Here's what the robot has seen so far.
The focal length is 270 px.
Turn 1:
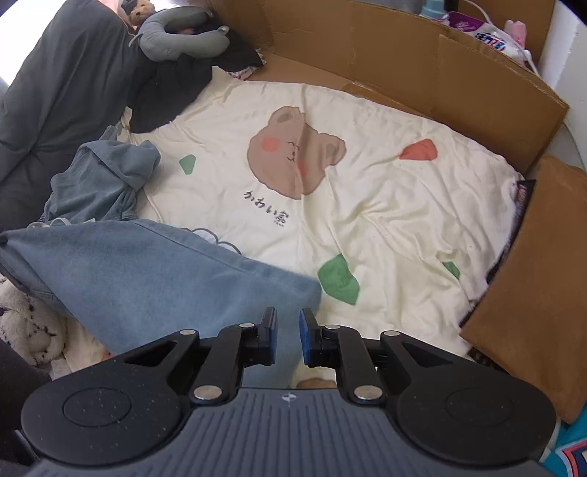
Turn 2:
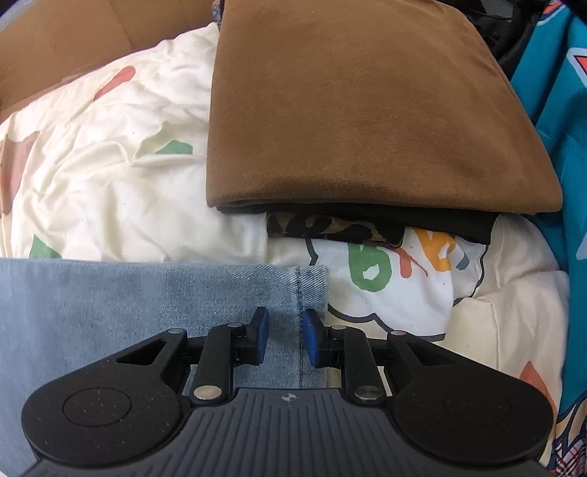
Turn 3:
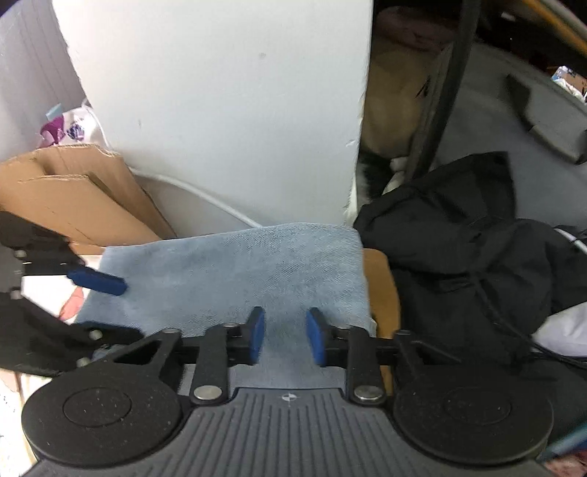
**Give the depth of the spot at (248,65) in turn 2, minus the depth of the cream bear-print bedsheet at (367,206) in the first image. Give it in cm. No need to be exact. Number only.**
-28

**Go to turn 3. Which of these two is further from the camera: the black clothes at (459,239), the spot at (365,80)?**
black clothes at (459,239)

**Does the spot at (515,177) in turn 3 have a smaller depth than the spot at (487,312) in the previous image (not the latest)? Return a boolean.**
false

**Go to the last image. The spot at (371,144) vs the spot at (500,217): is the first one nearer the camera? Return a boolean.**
false

